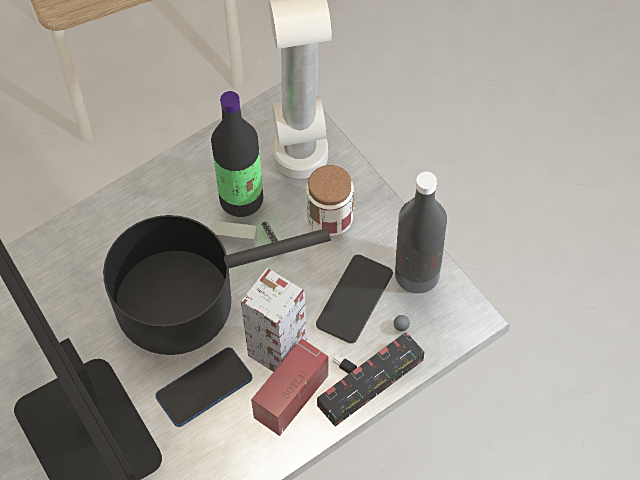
**How far is the phone near <203, 386> from the bottle near <236, 160>? Reply in plain English.**
It comes to 0.37 m.

**Which has the lower depth value, the pot near <179, 280> or the spot at <413, 452>? Reply in plain English.**
The pot near <179, 280>, it seems.

**Estimate the distance that separates the jar near <330, 200> and the spot at <81, 245>. Reply in plain English.**
My estimate is 0.44 m.

**Under 8 m from the camera, the spot at <337, 113>? Return a boolean.**
True

